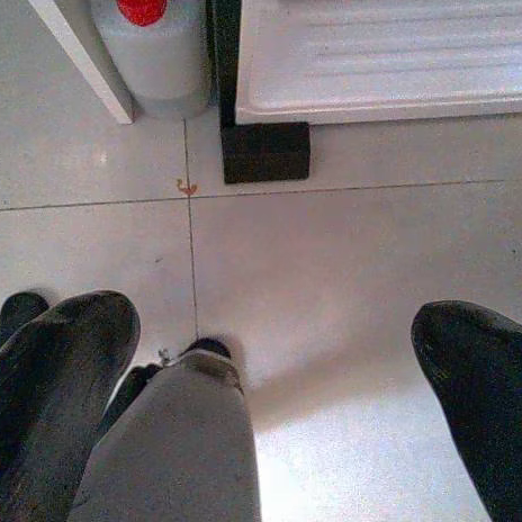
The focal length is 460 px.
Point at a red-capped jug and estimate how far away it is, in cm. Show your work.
Pixel: (151, 51)
Opposite edges: (111, 59), (209, 59)
Size in the image = 209 − 111 = 98 px
Physical size ≈ 10.0 cm
Distance = focal length × physical size ÷ size in the image = 460 × 10.0 ÷ 98 = 46.9 cm
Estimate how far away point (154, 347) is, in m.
0.612
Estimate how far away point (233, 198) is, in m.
0.623
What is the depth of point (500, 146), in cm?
63.0
